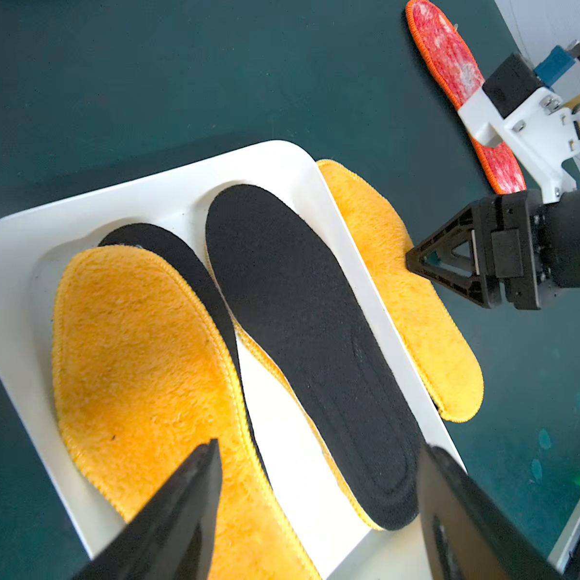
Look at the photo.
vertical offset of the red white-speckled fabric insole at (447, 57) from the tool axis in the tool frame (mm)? The gripper should go 133 millimeters up.
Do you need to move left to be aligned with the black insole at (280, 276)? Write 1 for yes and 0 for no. 1
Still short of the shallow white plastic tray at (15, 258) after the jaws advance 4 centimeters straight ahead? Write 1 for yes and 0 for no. 1
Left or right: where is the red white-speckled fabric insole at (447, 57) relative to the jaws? Right!
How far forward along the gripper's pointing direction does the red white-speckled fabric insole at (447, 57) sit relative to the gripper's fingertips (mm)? 351 millimeters in the pointing direction.
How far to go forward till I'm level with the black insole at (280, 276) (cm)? Around 12.4 centimeters forward.
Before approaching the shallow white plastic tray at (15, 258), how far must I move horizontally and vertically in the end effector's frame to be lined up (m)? Move the gripper 0.147 meters left and 0.027 meters up.
